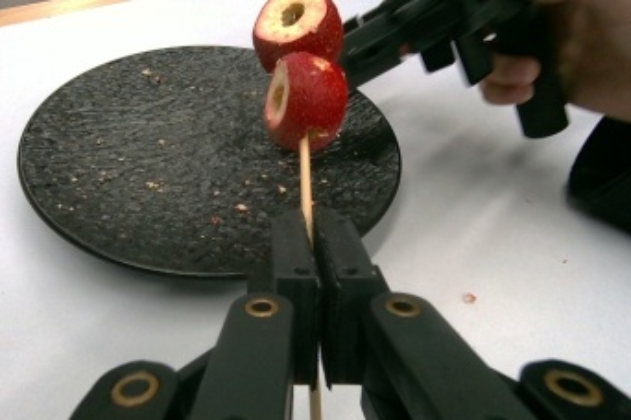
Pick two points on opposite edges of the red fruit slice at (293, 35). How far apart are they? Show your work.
Actual span ≈ 3.1 cm
Edge pixels: (253, 35), (342, 35)
Span in pixels = 342 - 253 = 89 px
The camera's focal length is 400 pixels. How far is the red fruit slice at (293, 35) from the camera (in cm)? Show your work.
Distance from the camera = focal length * actual span / span in pixels = 400 * 3.1 / 89 = 13.9 cm
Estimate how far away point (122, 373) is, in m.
0.060
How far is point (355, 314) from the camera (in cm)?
7.6
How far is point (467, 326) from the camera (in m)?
0.182
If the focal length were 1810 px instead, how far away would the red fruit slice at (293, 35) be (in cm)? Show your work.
Distance from the camera = focal length * actual span / span in pixels = 1810 * 3.1 / 89 = 63.0 cm
